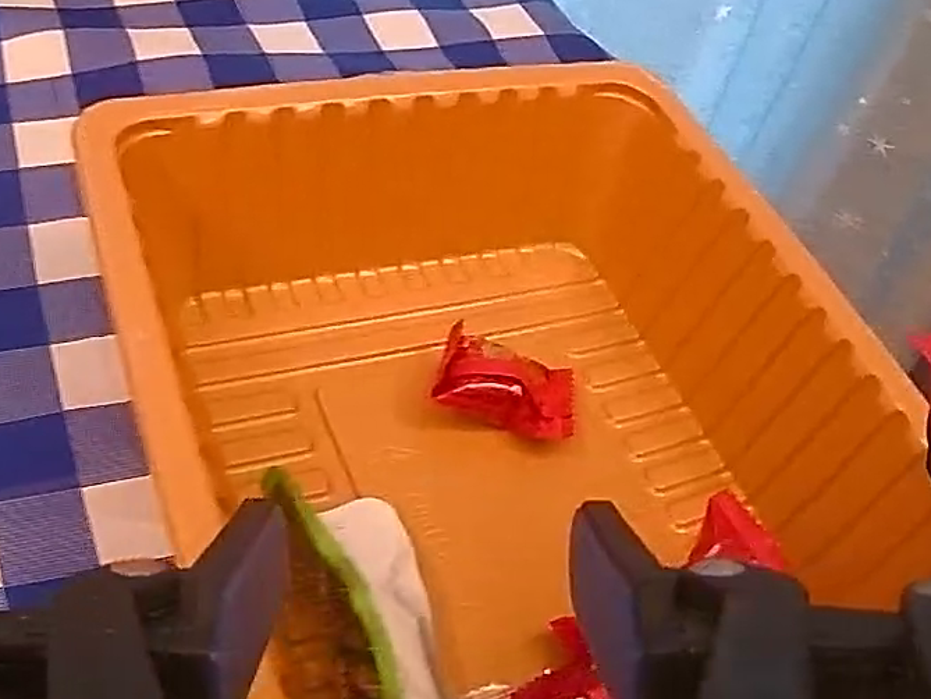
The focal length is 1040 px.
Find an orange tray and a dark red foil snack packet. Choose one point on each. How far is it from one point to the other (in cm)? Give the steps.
Orange tray: at (294, 247), depth ≈ 35.2 cm
Dark red foil snack packet: at (496, 385), depth ≈ 32.6 cm
Gap in the image plane ≈ 8.0 cm
Depth gap = 35.2 − 32.6 = 2.6 cm
Total distance = √(gap in the image plane² + depth gap²) = √(8.0² + 2.6²) = 8.4 cm
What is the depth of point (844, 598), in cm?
29.8
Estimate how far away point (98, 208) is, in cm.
27.6
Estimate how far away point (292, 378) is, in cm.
33.2
